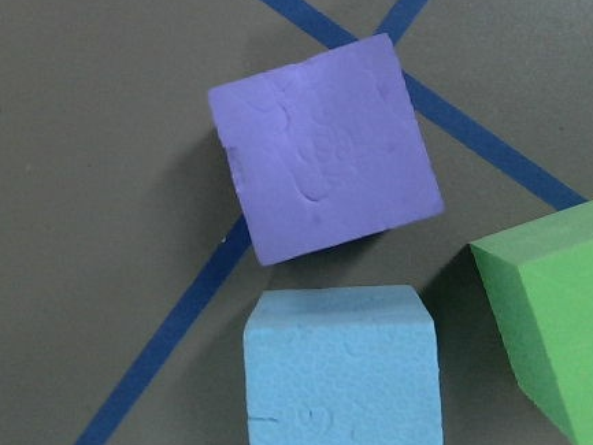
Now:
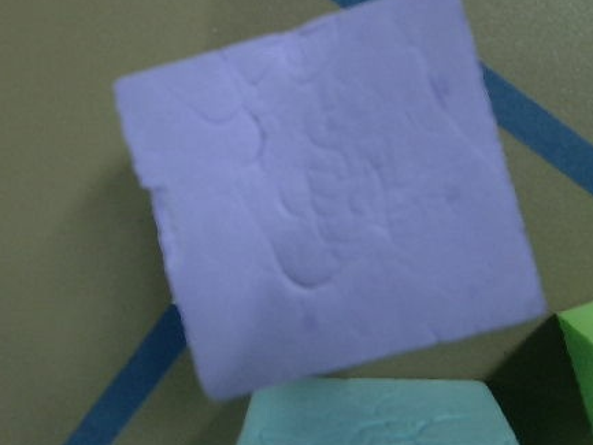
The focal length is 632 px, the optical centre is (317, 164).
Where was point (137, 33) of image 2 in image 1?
[198, 67]
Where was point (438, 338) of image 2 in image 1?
[386, 226]
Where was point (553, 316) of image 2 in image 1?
[467, 245]
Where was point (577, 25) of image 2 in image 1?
[477, 57]
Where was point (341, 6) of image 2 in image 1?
[328, 47]
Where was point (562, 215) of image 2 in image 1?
[473, 177]
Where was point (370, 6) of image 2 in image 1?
[344, 48]
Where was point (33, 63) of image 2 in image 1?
[130, 87]
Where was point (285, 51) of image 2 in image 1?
[299, 73]
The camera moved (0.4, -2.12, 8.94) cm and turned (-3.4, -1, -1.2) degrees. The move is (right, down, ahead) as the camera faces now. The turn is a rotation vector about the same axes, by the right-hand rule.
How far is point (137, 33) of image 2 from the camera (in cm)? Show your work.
In image 1: (198, 67)
Lens distortion: small
Corrected for the turn = (198, 67) rotated by (3.4, 1, 1.2) degrees = (211, 26)
Shift in x = 211 − 137 = 74 px
Pixels from centre = 211 − 317 = -106 px
Depth = (focal length × move right − pixels from centre × move ahead) / shift = (632 × 0.4 − (-106) × 8.94) / 74 = (252.8 − (-947.64)) / 74 = 1200.44 / 74 = 16.2 cm
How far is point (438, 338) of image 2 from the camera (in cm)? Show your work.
In image 1: (386, 226)
Lens distortion: small
Corrected for the turn = (386, 226) rotated by (3.4, 1, 1.2) degrees = (396, 190)
Shift in y = 190 − 338 = -148 px
Pixels from centre = 190 − 164 = 26 px
Depth = (focal length × move down − pixels from centre × move ahead) / shift = (632 × (-2.12) − 26 × 8.94) / (-148) = (-1339.84 − 232.44) / (-148) = -1572.28 / (-148) = 10.6 cm
